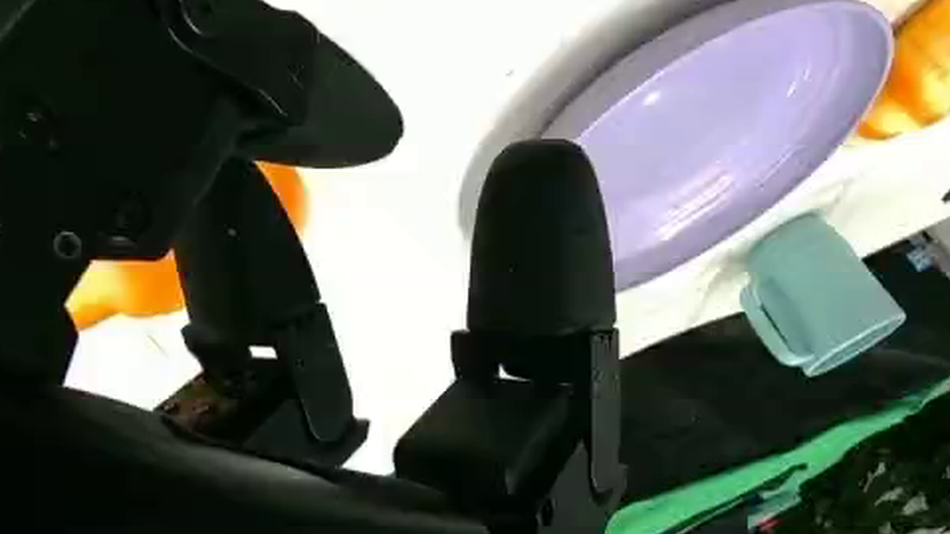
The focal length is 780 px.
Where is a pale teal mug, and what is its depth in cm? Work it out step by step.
Location: (816, 304)
Endpoints: (762, 338), (860, 258)
Apparent size = √((860 - 762)² + (338 - 258)²) = 127 px
True size ≈ 8.8 cm
Depth = focal length · true size / apparent size = 780 · 8.8 / 127 = 54.0 cm
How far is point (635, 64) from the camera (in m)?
0.266
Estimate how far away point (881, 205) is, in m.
0.617
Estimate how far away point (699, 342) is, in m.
1.006
